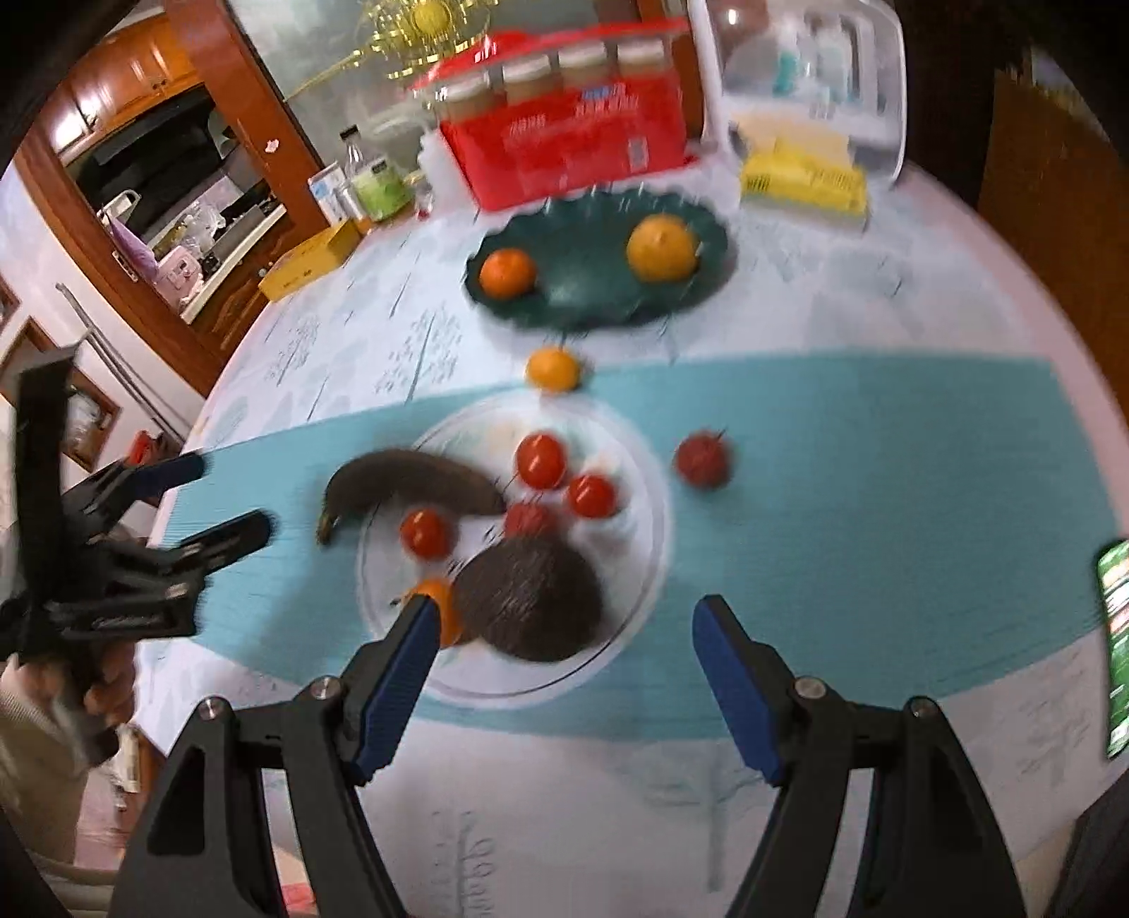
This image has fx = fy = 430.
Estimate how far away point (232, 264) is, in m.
1.063
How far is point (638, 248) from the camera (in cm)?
29.1
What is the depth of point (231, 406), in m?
0.443
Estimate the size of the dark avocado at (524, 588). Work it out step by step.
Real size ≈ 5.8 cm
Opposite edges: (500, 542), (562, 660)
Apparent size = √((562 − 500)² + (660 − 542)²) = 133 px
